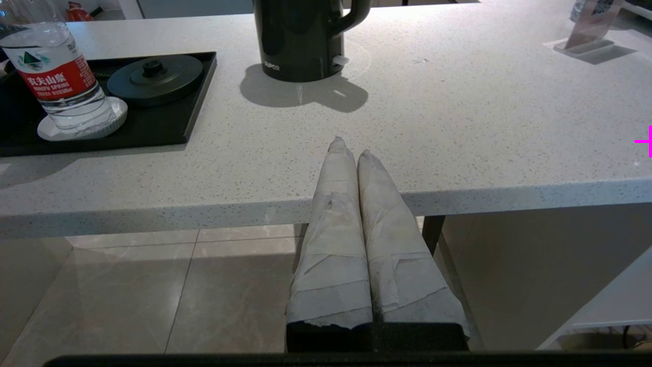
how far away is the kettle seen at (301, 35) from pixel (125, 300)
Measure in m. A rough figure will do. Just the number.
1.08
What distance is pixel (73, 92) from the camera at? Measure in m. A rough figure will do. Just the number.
0.35
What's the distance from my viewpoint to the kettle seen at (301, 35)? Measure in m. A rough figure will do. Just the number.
0.43
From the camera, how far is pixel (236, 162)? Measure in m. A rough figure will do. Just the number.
0.35
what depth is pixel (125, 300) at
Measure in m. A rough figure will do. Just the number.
1.07
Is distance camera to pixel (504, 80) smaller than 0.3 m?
No.
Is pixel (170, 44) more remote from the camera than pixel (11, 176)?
Yes.
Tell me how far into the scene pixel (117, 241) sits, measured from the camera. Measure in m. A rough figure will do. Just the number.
1.25
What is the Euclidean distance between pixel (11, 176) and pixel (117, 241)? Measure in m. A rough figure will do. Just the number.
1.05
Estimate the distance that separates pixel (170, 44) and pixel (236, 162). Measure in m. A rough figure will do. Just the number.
0.37
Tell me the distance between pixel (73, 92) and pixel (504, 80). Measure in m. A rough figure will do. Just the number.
0.54
